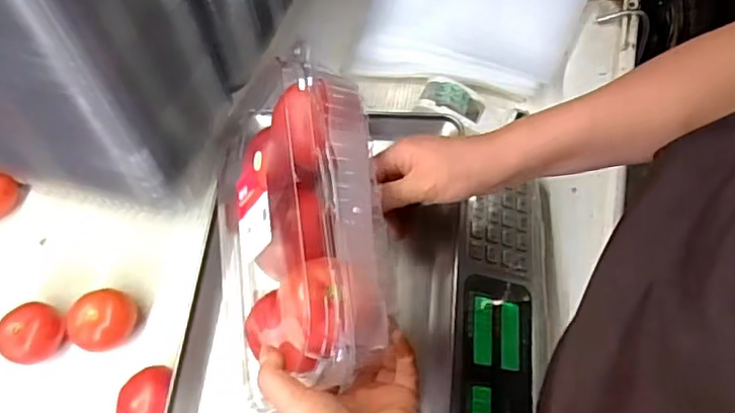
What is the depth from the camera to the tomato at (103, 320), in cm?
67.3
